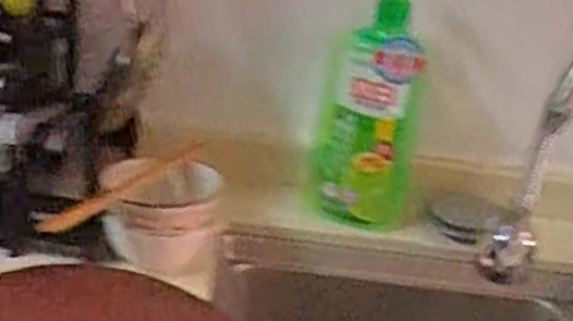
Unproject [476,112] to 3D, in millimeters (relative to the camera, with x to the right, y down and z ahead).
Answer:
(211, -53, 910)

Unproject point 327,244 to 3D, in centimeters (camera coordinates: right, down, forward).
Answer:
(4.5, 9.2, 89.4)

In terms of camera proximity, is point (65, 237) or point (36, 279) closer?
point (36, 279)

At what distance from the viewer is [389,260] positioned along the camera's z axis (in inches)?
35.00

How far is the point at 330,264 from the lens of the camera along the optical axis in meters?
0.892

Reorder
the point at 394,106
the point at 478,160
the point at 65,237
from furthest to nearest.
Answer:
the point at 478,160 → the point at 394,106 → the point at 65,237

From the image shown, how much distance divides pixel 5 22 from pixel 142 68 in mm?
127

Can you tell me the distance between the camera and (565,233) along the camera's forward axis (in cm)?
88.1

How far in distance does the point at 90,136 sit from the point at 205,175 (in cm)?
12.1

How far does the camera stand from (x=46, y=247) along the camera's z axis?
2.481ft

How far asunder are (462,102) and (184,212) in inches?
13.87

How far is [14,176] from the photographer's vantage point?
753mm

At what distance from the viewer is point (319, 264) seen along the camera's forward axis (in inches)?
35.17

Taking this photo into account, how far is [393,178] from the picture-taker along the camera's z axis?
2.906 ft

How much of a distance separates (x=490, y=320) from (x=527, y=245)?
0.752 feet

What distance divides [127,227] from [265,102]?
0.478 metres

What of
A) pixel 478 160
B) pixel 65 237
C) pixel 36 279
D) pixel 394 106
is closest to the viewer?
pixel 36 279

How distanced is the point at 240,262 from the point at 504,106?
0.339 meters

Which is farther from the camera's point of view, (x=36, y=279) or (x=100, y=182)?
(x=100, y=182)

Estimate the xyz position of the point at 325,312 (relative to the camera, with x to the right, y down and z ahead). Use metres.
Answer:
(0.043, 0.171, 0.914)

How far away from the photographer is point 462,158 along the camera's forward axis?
92.5 centimetres

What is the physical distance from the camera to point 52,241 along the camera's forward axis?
75.2cm

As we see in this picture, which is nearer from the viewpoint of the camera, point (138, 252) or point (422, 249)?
point (138, 252)
